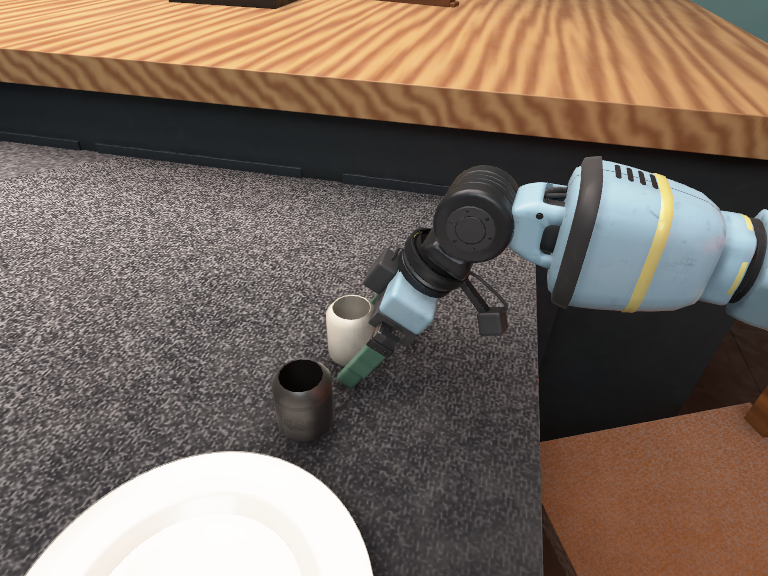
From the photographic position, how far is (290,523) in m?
0.401

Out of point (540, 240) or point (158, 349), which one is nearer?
point (540, 240)

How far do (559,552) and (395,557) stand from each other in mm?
445

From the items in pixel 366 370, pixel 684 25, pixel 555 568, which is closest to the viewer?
pixel 366 370

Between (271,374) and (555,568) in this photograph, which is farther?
(555,568)

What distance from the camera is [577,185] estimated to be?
383 mm

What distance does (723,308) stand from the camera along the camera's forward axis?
2.968 feet

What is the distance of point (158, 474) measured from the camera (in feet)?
1.403

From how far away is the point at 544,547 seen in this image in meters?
1.149

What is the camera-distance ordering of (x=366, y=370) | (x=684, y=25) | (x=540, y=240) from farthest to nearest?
(x=684, y=25) > (x=366, y=370) > (x=540, y=240)

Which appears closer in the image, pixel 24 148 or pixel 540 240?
pixel 540 240

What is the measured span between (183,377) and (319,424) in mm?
177

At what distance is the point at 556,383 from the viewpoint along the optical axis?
3.633ft

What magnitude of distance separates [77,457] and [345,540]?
0.267m

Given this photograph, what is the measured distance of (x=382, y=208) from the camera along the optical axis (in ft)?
2.788

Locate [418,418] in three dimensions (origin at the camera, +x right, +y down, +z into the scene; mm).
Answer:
(35, 133, 502)

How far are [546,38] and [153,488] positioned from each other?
3.515 ft

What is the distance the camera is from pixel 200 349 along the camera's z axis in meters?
0.573

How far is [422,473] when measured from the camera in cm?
45.4

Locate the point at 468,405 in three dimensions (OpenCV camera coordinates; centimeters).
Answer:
(8.8, 12.3, 51.7)

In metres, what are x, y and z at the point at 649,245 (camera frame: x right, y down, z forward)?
(0.193, -0.031, 0.359)

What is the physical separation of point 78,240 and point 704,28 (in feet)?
4.598

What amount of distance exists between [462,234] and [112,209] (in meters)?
0.666
